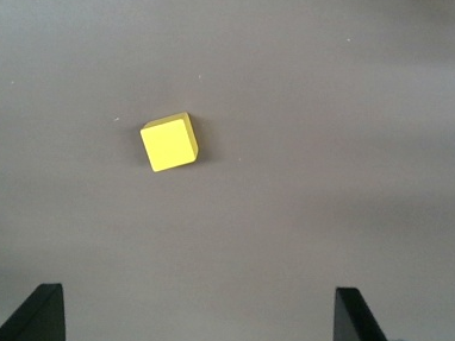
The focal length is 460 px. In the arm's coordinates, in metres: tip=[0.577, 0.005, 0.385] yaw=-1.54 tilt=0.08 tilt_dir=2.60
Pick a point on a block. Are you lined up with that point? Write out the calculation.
Block: at (168, 138)
Going straight down, the gripper lands at: (235, 121)
Offset right in the image ≈ -0.072 m
Offset up in the image ≈ -0.010 m
Image right, in the arm's axes = (cos(yaw), sin(yaw)) = (cos(-1.54), sin(-1.54)) = (0.031, -1.000)
Image up, in the arm's axes = (-sin(yaw), cos(yaw)) = (1.000, 0.031)
Move = offset right × image right + offset up × image up = -0.072 × (0.031, -1.000) + (-0.010) × (1.000, 0.031) = (-0.012, 0.072) m
Goal = tip + move = (0.577, 0.005) + (-0.012, 0.072) = (0.565, 0.077) m
Length of the move = √((-0.012)² + 0.072²) = 0.073 m
Lined up (within 0.02 m)? 0.073 ≥ 0.02, so no
